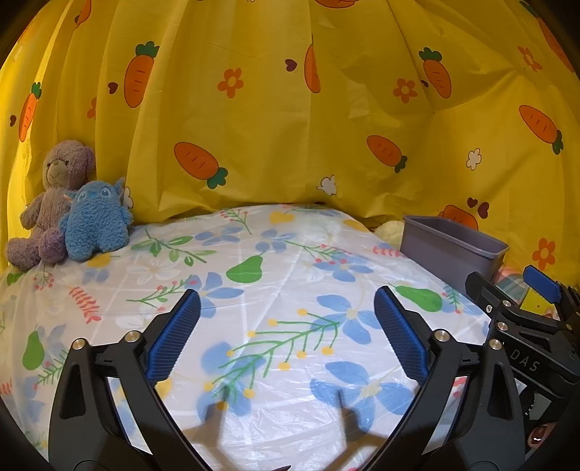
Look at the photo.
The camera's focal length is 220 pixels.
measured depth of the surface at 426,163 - 62.2 centimeters
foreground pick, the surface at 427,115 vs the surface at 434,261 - the surface at 434,261
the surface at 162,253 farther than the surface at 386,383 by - 22.4 centimeters
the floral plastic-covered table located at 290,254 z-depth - 41.6 centimeters
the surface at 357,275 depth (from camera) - 35.5 centimeters
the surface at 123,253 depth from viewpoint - 36.9 centimeters
